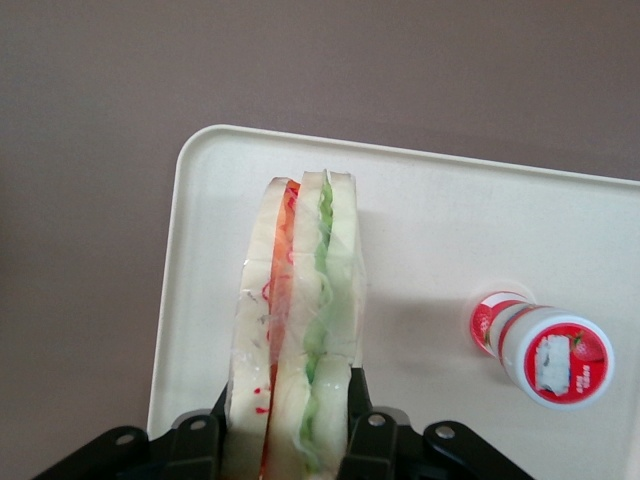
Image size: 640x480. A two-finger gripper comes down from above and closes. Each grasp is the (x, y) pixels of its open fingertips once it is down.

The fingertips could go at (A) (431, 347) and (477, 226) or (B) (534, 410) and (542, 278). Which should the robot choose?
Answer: B

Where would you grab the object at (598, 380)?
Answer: [[503, 397], [568, 293]]

